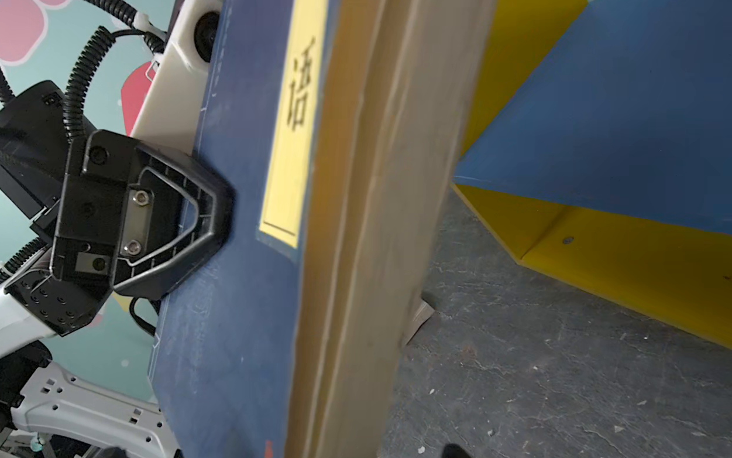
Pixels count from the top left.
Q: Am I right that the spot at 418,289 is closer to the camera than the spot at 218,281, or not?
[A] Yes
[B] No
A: A
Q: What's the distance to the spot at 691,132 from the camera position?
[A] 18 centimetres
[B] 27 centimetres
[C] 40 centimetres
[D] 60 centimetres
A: B
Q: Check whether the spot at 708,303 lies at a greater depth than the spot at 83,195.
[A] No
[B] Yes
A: B
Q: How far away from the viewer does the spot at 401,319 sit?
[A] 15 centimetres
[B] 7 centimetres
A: B
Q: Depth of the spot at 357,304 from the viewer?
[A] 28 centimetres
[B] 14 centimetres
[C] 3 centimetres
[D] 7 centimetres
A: D
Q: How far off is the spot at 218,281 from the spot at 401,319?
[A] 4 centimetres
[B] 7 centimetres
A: B
